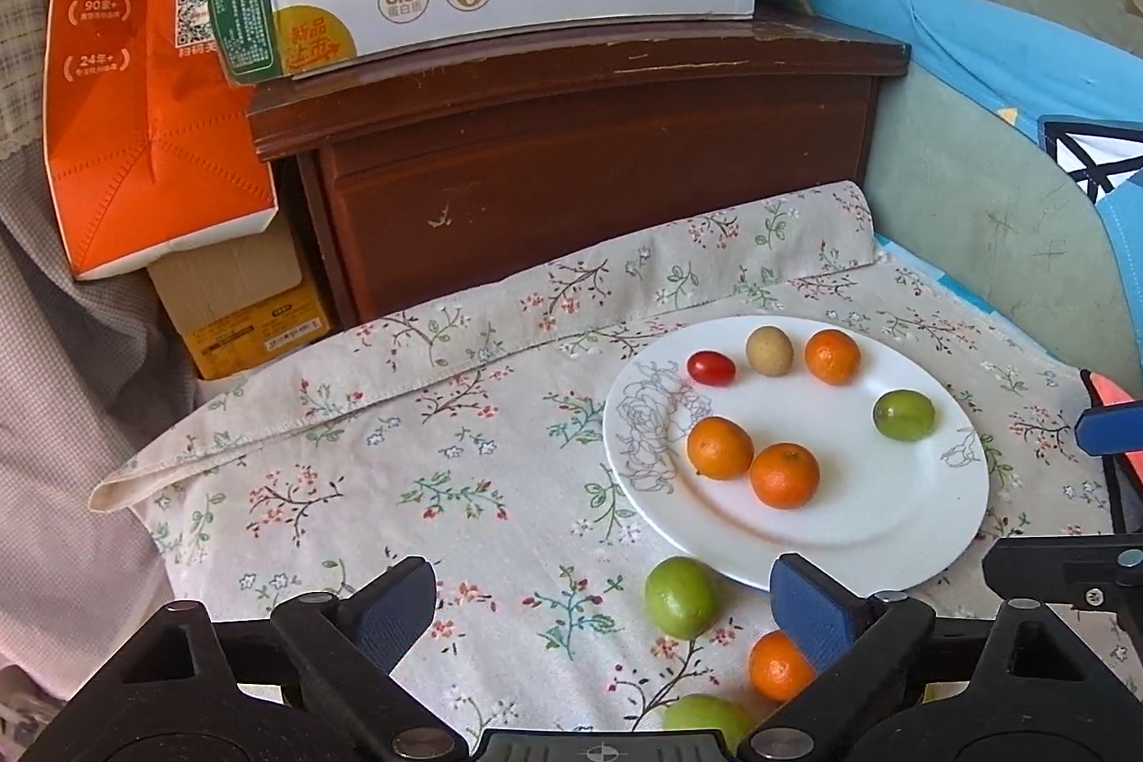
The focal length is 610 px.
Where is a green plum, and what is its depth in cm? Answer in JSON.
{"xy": [680, 598], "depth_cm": 22.1}
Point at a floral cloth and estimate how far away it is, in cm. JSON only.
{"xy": [408, 442], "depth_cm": 31.8}
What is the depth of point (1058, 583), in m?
0.12
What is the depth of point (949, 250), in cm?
44.8
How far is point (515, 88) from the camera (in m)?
0.30
